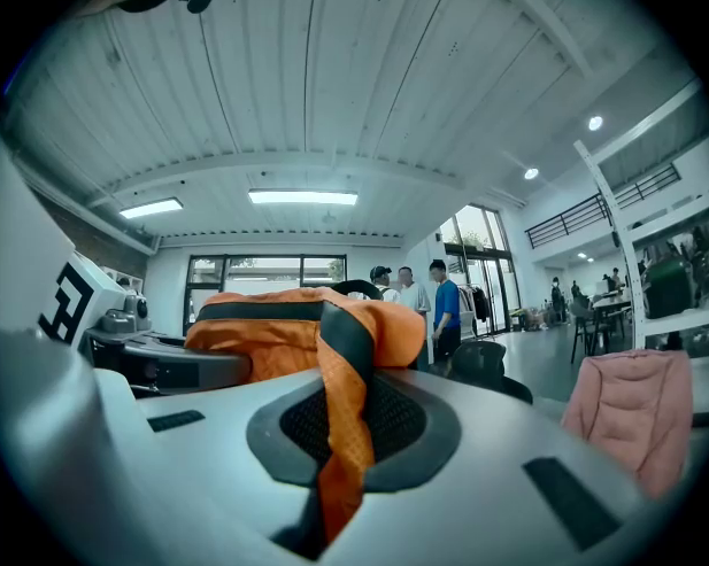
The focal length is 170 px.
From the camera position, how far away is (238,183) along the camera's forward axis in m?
1.92

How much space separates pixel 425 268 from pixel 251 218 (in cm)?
394.3

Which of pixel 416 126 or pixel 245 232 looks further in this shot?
pixel 245 232

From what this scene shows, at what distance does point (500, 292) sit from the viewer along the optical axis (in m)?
4.77

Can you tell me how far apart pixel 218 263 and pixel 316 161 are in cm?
350.2

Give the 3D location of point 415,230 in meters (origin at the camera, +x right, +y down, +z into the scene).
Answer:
(1.267, -1.099, 3.412)

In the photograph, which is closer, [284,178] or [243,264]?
[284,178]

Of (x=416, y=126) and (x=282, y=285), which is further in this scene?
(x=282, y=285)

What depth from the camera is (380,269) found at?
2.00 metres

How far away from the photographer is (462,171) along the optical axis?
187.5 cm

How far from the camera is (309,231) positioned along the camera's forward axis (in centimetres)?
352.9

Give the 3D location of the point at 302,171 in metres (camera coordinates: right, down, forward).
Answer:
(-0.651, -1.401, 1.911)

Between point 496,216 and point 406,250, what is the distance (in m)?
4.84

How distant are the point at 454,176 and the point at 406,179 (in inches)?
31.94

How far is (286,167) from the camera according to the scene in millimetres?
1596

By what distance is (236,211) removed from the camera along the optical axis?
2558 millimetres

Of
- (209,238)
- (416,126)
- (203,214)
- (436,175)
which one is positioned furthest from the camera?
(209,238)

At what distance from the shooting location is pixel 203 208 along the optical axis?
7.495 feet

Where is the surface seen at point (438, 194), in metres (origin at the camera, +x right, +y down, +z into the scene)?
(1.314, -1.384, 2.387)

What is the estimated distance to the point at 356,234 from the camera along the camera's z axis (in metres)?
3.77

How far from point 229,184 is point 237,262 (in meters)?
2.17

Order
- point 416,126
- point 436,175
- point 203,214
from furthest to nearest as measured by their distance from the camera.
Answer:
point 203,214
point 436,175
point 416,126

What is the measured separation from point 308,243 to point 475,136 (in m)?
3.39
